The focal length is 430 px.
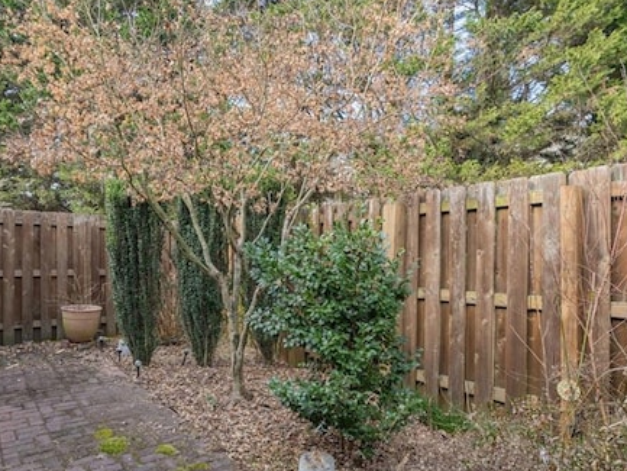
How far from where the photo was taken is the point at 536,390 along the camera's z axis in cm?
309

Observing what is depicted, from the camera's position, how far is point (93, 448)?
277 cm

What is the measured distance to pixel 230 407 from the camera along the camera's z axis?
3.59m

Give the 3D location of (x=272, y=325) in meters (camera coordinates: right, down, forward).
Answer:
(-0.28, 0.60, 2.87)

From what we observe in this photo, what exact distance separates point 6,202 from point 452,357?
10.6 meters

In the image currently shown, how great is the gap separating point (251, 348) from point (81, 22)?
427cm

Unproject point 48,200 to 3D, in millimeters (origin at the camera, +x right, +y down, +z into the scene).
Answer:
(-6329, -825, 9884)

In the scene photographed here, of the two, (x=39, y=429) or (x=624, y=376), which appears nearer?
(x=624, y=376)

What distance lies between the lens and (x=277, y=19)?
4711 mm

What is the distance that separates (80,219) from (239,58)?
3853 mm

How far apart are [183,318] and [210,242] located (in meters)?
0.98

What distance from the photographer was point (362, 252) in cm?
281

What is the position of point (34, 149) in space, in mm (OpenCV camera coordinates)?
(-2684, -817, 3985)

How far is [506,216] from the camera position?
3345 millimetres

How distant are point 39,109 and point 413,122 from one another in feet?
13.1

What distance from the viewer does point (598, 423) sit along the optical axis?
2.25 metres

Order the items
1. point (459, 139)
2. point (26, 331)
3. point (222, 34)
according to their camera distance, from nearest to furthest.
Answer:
point (222, 34) < point (26, 331) < point (459, 139)

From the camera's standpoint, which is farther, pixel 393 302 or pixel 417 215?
pixel 417 215

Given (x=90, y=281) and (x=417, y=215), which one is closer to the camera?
(x=417, y=215)

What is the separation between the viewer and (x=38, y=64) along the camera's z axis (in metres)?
4.02

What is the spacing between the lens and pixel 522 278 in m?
3.19

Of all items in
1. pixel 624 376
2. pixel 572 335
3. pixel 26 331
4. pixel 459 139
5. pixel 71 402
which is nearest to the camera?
pixel 624 376

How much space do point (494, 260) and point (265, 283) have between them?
5.66 feet
